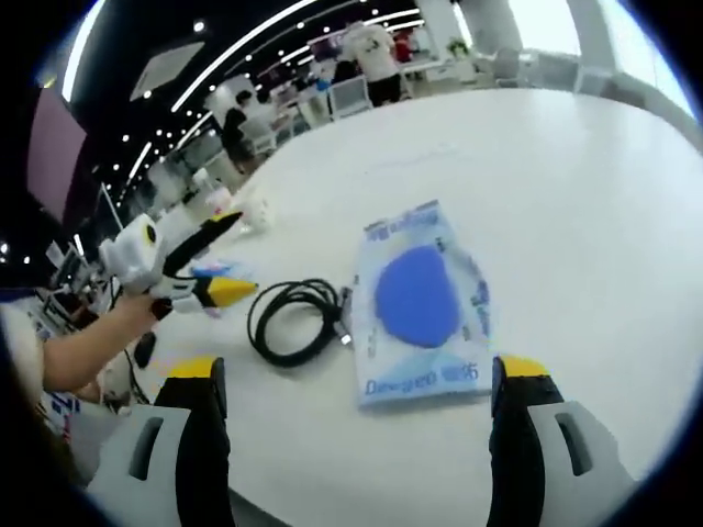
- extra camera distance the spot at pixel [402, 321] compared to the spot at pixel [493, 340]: 0.04 meters
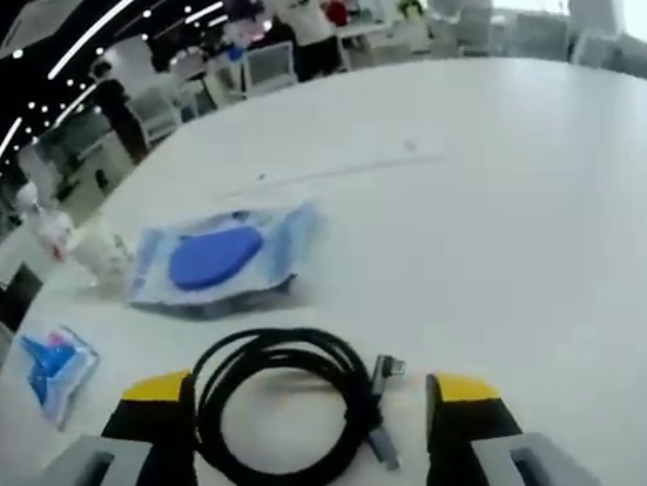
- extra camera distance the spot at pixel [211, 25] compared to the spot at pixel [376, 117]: 3.39 meters
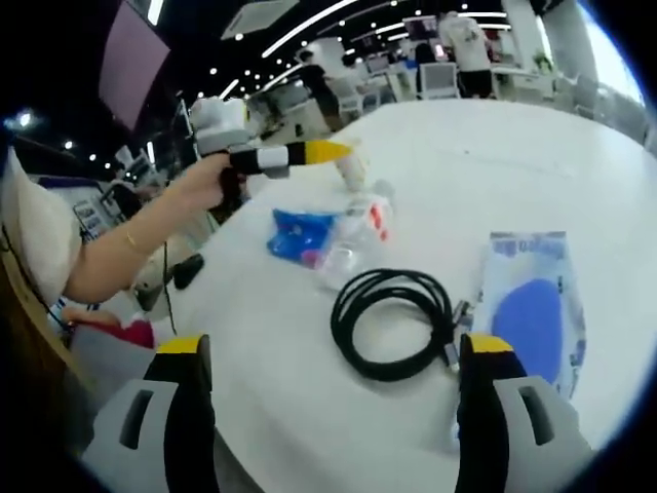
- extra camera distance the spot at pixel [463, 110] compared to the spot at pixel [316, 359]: 0.35 meters
